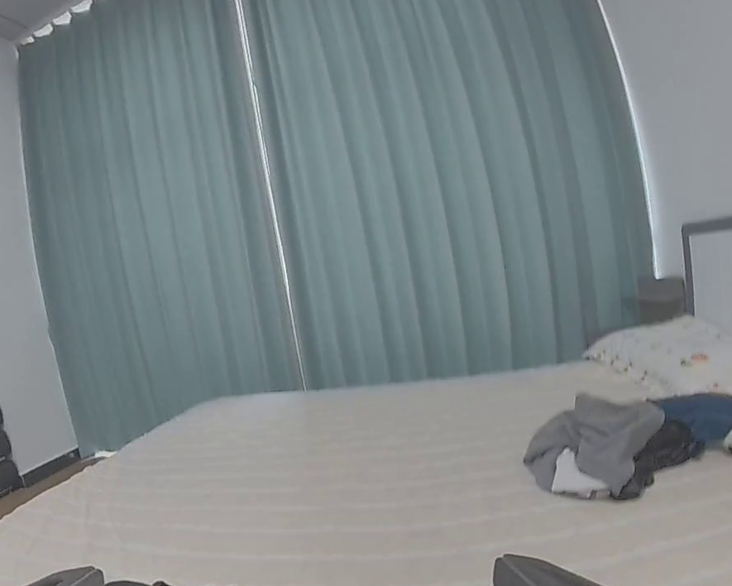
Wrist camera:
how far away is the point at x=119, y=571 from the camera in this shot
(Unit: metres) Approx. 0.52 m.
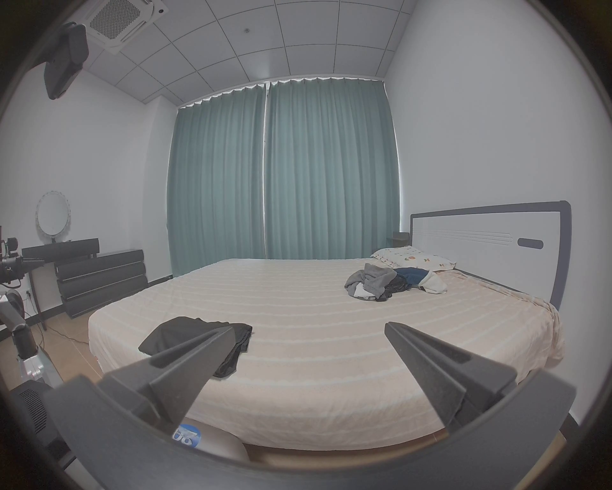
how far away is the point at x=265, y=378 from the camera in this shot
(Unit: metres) Approx. 0.30 m.
